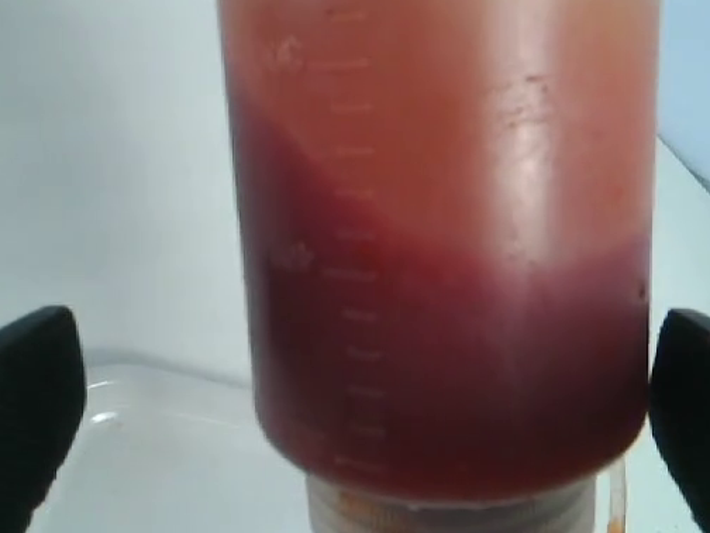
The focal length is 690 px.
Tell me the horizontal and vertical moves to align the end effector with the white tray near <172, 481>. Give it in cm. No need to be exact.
left by 6, then down by 10
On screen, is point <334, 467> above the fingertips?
no
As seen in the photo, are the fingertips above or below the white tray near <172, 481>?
above
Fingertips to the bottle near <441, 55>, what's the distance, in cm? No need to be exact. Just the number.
7
